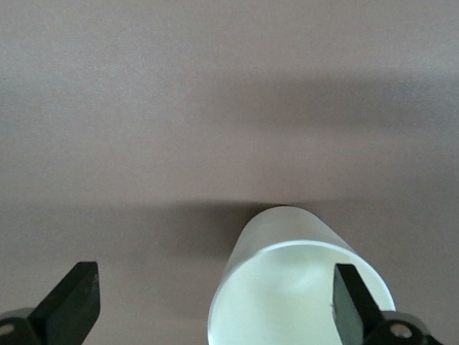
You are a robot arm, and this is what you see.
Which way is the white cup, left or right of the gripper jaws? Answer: right
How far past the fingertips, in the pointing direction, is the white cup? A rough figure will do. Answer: 3 cm
